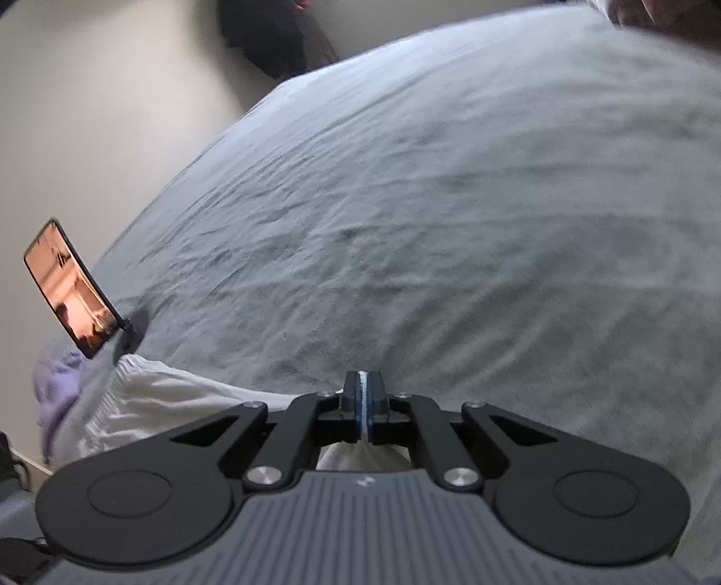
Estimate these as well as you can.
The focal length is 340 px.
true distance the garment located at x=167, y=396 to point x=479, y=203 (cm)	25.4
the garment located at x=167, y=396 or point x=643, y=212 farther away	garment located at x=167, y=396
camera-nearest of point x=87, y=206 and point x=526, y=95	point x=526, y=95
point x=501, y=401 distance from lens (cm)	12.1
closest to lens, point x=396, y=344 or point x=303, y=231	point x=396, y=344
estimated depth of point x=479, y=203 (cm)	20.4
